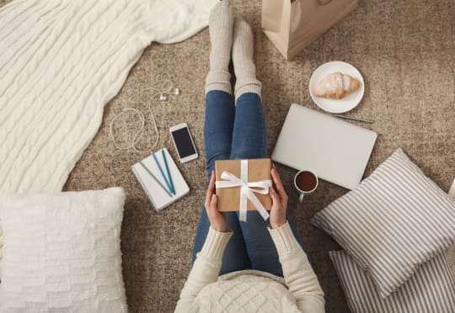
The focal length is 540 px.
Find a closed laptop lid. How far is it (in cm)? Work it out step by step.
Position in the image: (324, 146)
Edges: (281, 131), (367, 161)
Span in pixels = sqrt((367 - 281)^2 + (161 - 131)^2) = 91 px
Actual span ≈ 33.0 cm
Depth = focal length * actual span / span in pixels = 540 * 33.0 / 91 = 195.8 cm
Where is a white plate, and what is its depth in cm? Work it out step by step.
Position in the image: (335, 103)
Edges: (324, 63), (349, 110)
Span in pixels = sqrt((349 - 324)^2 + (110 - 63)^2) = 53 px
Actual span ≈ 19.4 cm
Depth = focal length * actual span / span in pixels = 540 * 19.4 / 53 = 197.7 cm
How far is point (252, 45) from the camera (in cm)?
205.4
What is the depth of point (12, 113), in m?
2.011
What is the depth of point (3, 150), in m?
1.978
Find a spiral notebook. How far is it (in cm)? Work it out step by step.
Position in the image: (159, 180)
Edges: (147, 157), (173, 201)
Span in pixels = sqrt((173 - 147)^2 + (201 - 157)^2) = 51 px
Actual span ≈ 18.6 cm
Depth = focal length * actual span / span in pixels = 540 * 18.6 / 51 = 196.9 cm
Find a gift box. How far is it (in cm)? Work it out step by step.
Position in the image: (243, 186)
Edges: (216, 161), (268, 214)
Span in pixels = sqrt((268 - 216)^2 + (214 - 161)^2) = 74 px
Actual span ≈ 22.0 cm
Depth = focal length * actual span / span in pixels = 540 * 22.0 / 74 = 160.5 cm
